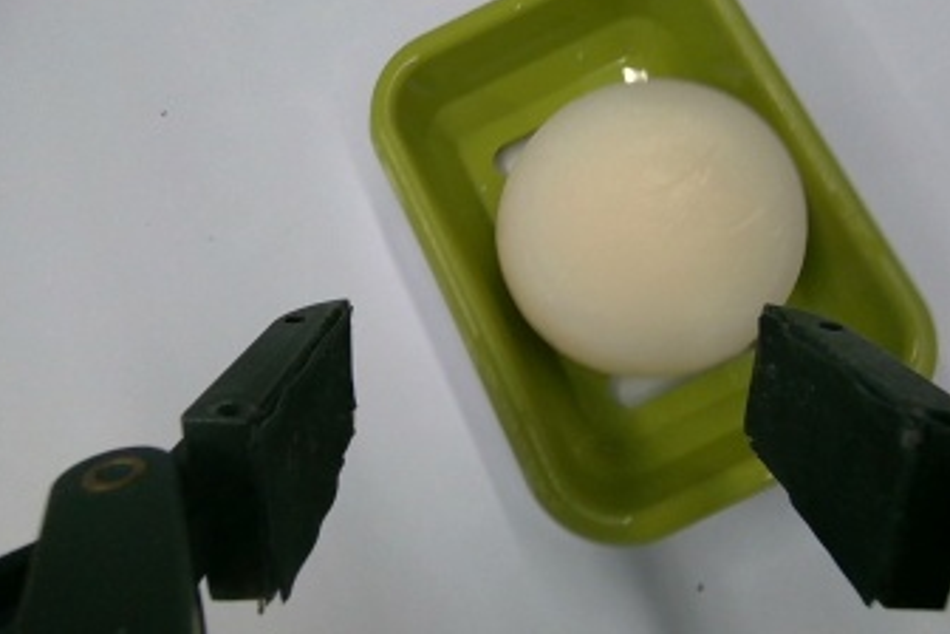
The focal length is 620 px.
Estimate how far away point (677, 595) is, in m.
0.154
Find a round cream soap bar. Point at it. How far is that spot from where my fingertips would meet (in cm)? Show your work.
Where the fingertips would meet: at (539, 341), depth ~ 11.2 cm
Round cream soap bar: at (651, 216), depth ~ 12.3 cm
Forward = object depth - fingertip depth = 12.3 - 11.2 = 1.1 cm
Right of the fingertips ~ 2.4 cm
Down from the fingertips ~ -2.4 cm
Straight-line distance = sqrt(forward**2 + right**2 + down**2) = sqrt(1.1**2 + 2.4**2 + (-2.4)**2) = 3.6 cm
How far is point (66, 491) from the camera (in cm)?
6.1
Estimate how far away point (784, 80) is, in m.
0.137
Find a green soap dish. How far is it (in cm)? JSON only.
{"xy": [626, 18], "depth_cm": 16.0}
